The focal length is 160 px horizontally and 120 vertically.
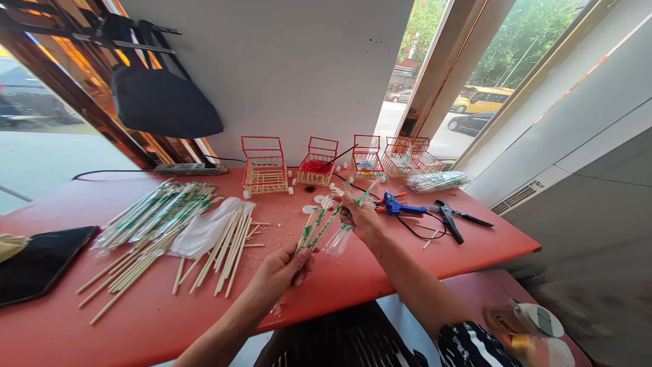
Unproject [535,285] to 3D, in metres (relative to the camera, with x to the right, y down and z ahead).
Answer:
(1.055, 0.688, 0.644)

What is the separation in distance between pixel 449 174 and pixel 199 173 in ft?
2.813

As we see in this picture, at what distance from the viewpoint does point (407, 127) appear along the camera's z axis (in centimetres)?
96.7

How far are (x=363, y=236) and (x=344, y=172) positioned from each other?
1.259 feet

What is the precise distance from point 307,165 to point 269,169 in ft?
0.391

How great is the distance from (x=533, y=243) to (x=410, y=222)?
33.5 centimetres

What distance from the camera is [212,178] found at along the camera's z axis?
59.8 centimetres

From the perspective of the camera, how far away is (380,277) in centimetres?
28.8

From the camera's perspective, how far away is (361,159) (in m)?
0.607

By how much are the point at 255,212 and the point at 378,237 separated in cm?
33.2

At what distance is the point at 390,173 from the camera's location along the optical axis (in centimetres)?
59.1

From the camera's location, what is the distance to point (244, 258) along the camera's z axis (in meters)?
0.350

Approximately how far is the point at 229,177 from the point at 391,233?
0.563 metres

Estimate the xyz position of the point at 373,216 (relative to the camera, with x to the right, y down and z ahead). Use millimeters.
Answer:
(92, 85, 300)

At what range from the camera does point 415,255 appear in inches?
13.37

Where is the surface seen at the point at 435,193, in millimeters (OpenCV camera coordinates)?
(412, 48, 549)

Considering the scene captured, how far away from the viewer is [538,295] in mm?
607

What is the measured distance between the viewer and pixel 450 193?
0.544 metres
